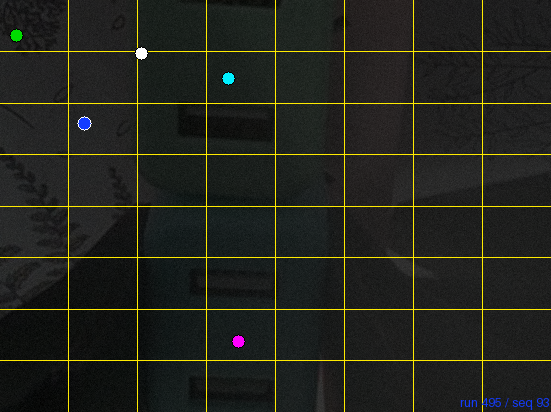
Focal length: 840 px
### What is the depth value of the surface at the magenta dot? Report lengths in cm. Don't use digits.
Twelve centimetres.

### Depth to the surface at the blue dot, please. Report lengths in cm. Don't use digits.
Nineteen centimetres.

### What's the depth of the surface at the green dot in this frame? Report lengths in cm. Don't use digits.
Eighteen centimetres.

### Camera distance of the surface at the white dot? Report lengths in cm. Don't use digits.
Ten centimetres.

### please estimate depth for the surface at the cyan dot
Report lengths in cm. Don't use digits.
Ten centimetres.

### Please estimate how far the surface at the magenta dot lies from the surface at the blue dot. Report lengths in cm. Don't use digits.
Nine centimetres.

